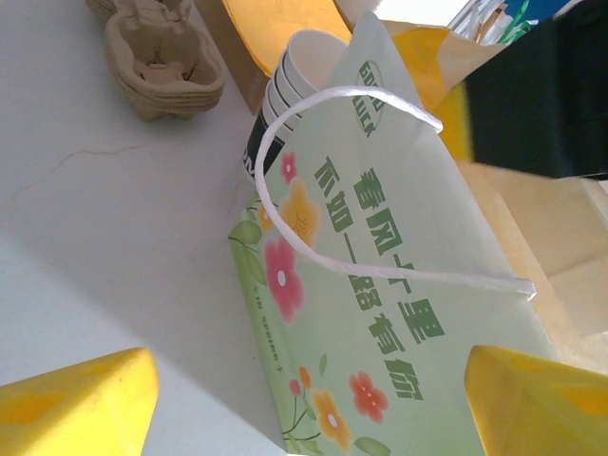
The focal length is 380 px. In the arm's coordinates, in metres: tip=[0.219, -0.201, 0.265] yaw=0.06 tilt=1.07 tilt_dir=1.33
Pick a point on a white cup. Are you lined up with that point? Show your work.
White cup: pixel (313, 52)
Going straight down, the gripper lands at: (154, 424)
Error right in the image ≈ 0.052 m
Error up in the image ≈ 0.275 m
Image right, in the arm's axes = (cos(yaw), sin(yaw)) = (cos(0.06), sin(0.06)) = (0.998, 0.060)
Image up, in the arm's axes = (-sin(yaw), cos(yaw)) = (-0.060, 0.998)
Move = error right × image right + error up × image up = 0.052 × (0.998, 0.060) + 0.275 × (-0.060, 0.998) = (0.035, 0.278) m
New position = tip + move = (0.219, -0.201) + (0.035, 0.278) = (0.254, 0.077) m
Length of the move = √(0.035² + 0.278²) = 0.280 m
Lined up (within 0.02 m)? 0.280 ≥ 0.02, so no
